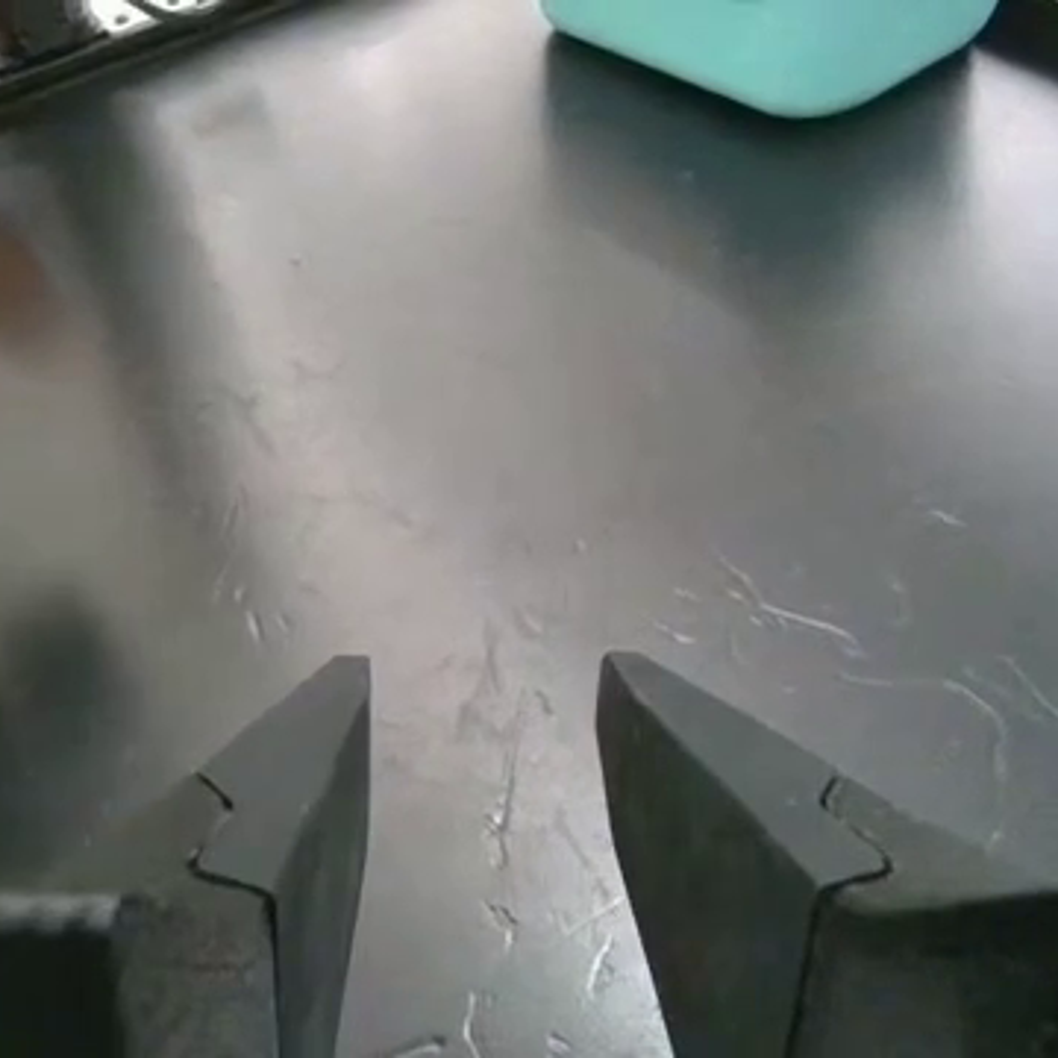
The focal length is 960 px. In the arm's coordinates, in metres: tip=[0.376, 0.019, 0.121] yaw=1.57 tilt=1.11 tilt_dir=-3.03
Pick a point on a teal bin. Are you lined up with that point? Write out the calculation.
Teal bin: pixel (800, 57)
Where the gripper would land if it went straight down: (565, 1011)
Gap right in the image ≈ 0.130 m
Gap up in the image ≈ 0.321 m
Image right, in the arm's axes = (cos(yaw), sin(yaw)) = (cos(1.57), sin(1.57)) = (0.001, 1.000)
Image up, in the arm's axes = (-sin(yaw), cos(yaw)) = (-1.000, 0.001)
Move = gap right × image right + gap up × image up = 0.130 × (0.001, 1.000) + 0.321 × (-1.000, 0.001) = (-0.321, 0.130) m
Target = tip + move = (0.376, 0.019) + (-0.321, 0.130) = (0.055, 0.149) m
Distance to move = √((-0.321)² + 0.130²) = 0.346 m
Lined up (within 0.02 m)? 0.346 ≥ 0.02, so no
